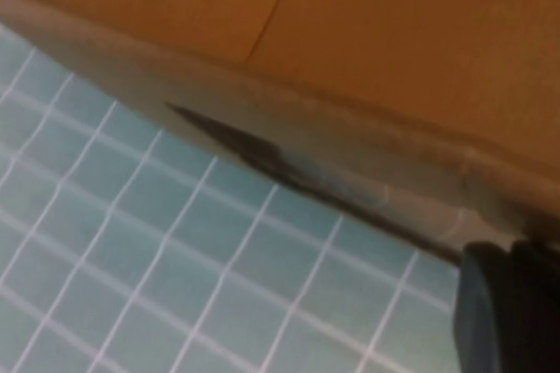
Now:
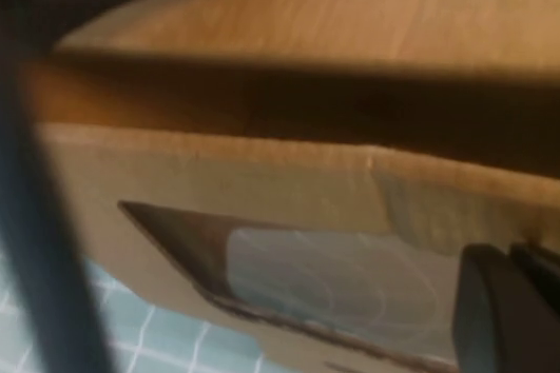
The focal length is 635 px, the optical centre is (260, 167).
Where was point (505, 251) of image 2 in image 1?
on the gripper
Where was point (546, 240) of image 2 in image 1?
moved
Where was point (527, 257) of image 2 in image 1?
on the gripper
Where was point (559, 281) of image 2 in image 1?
on the gripper
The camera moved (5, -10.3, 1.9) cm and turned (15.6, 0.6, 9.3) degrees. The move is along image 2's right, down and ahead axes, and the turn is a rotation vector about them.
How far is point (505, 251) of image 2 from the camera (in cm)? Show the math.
In image 1: it moves with the camera, so can't triangulate
Depth by eye ≈ 11.3 cm
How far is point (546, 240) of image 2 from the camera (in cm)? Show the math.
In image 1: it moved, so can't triangulate
Depth by eye ≈ 11.0 cm
